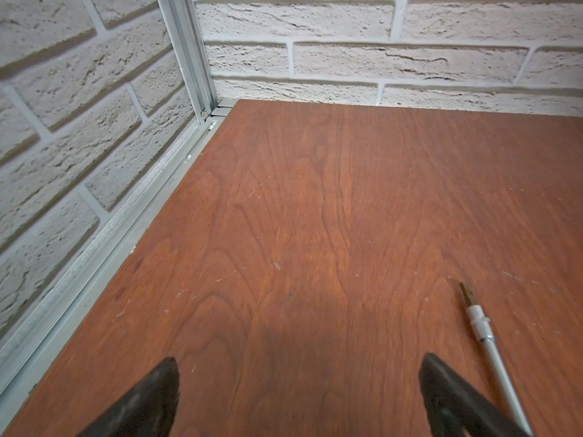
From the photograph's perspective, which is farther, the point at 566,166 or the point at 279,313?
the point at 566,166

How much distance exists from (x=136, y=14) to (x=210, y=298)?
32.7 centimetres

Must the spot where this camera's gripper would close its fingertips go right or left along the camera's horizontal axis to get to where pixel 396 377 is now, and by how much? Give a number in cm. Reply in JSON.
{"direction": "right", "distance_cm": 5.9}

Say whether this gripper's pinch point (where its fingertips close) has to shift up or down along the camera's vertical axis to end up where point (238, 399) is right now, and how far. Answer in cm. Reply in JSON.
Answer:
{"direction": "down", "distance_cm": 4.7}

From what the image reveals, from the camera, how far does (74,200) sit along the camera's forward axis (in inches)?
10.00

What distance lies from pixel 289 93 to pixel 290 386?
39.1 centimetres

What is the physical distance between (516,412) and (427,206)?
15.2cm

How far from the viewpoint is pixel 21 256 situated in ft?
0.712

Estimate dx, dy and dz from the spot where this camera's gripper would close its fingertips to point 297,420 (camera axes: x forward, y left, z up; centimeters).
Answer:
(4.0, 0.1, -5.2)

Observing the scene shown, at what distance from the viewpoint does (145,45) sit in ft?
1.041

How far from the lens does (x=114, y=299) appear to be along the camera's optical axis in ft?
0.636

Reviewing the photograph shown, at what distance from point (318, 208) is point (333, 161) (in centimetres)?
7.4

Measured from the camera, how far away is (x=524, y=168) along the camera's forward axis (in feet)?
0.836

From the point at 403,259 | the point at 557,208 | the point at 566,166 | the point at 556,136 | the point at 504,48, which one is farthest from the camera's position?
the point at 504,48

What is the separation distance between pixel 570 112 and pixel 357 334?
44.8 centimetres

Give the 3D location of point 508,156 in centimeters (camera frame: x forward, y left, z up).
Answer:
(26.9, -24.8, 6.6)

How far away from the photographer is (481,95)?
35.0cm

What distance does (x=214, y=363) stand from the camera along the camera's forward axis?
0.157m

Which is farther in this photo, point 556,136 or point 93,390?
point 556,136

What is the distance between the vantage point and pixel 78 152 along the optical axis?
25.4 cm

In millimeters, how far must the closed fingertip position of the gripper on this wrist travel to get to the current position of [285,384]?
66

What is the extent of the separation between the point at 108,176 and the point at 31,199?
0.075m

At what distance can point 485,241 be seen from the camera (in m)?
0.199

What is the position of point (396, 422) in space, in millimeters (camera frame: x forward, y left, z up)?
(128, -57, -104)

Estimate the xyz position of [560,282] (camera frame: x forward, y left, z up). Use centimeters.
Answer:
(17.2, -20.0, -4.4)

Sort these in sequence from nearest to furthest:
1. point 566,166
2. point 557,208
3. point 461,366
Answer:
1. point 461,366
2. point 557,208
3. point 566,166

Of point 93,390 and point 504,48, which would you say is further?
point 504,48
